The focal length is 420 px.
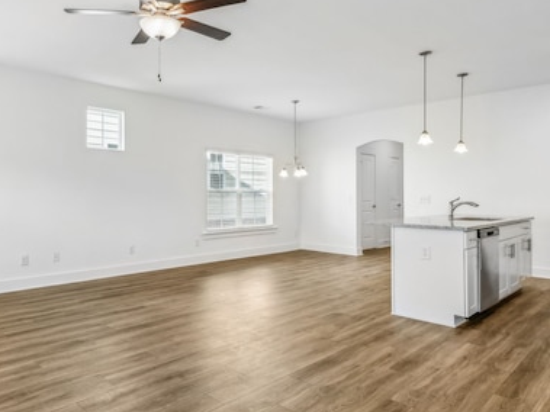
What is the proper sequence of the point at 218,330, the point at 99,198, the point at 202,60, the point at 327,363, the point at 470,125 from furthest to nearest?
the point at 470,125, the point at 99,198, the point at 202,60, the point at 218,330, the point at 327,363

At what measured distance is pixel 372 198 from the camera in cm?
988

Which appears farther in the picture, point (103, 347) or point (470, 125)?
point (470, 125)

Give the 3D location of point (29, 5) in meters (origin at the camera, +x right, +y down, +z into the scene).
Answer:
(-2.07, -1.71, 3.21)

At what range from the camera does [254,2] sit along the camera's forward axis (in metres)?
3.48

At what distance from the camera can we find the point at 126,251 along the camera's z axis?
616 centimetres

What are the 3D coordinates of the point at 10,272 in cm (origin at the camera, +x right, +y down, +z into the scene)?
(-333, 84, 484)

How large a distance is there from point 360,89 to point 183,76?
2.73 m

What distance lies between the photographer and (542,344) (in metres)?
3.92

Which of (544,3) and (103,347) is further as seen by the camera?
(544,3)

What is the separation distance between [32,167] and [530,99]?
7122 mm

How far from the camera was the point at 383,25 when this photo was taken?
13.7 feet

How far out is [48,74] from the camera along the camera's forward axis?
16.8ft

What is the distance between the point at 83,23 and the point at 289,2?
1.90 metres

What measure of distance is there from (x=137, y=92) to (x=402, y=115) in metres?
4.70

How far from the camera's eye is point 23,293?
15.6 ft

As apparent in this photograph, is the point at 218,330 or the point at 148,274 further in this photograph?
the point at 148,274

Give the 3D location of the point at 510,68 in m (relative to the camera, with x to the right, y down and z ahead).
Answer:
(2.88, -1.74, 5.85)

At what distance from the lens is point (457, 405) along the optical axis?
2725 mm

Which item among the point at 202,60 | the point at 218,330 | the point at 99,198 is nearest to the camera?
the point at 218,330

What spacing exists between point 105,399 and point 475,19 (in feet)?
14.4

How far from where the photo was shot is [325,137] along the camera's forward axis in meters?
9.05

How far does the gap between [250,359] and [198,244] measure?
4.28 metres
